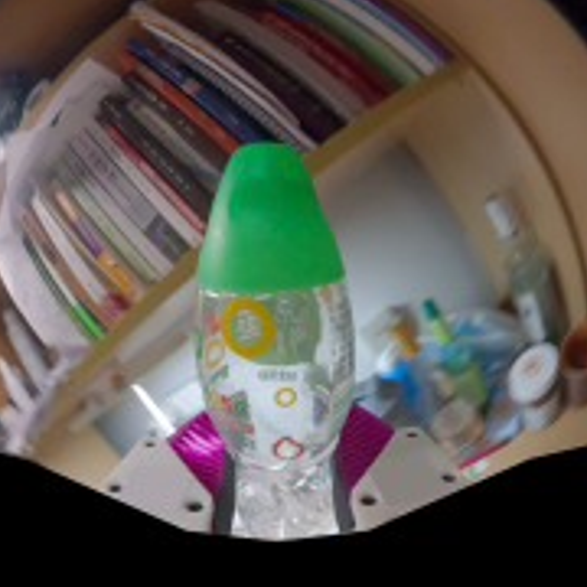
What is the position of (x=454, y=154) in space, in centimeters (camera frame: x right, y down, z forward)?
(25.5, -21.1, 35.2)

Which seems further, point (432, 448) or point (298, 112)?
point (298, 112)

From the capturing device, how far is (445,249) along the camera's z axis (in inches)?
22.63

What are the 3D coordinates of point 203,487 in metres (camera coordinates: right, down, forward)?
(-0.027, 0.061, 0.070)

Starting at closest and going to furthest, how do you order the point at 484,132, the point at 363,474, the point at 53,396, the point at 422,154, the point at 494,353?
the point at 363,474 → the point at 53,396 → the point at 484,132 → the point at 494,353 → the point at 422,154

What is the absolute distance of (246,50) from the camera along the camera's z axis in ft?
0.695

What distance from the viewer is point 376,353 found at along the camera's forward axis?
59.2 cm

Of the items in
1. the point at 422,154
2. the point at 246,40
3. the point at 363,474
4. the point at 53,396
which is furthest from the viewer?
the point at 422,154

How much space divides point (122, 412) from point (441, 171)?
0.934m

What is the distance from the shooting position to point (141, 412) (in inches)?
24.72

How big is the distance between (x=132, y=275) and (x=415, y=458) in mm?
293

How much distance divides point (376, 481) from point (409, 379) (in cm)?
32.6

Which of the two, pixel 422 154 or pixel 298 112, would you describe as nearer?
pixel 298 112

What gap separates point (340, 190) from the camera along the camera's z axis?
0.570m

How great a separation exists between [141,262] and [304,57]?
0.276 m

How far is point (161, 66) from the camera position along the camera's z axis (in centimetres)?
20.8

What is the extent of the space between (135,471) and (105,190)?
310mm

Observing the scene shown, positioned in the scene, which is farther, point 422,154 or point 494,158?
point 422,154

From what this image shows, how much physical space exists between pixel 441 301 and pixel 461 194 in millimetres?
265

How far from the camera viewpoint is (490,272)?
0.472 meters

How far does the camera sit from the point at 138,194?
0.264 metres

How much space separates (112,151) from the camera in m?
0.253

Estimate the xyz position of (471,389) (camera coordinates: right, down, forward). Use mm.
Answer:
(277, 151, 360)
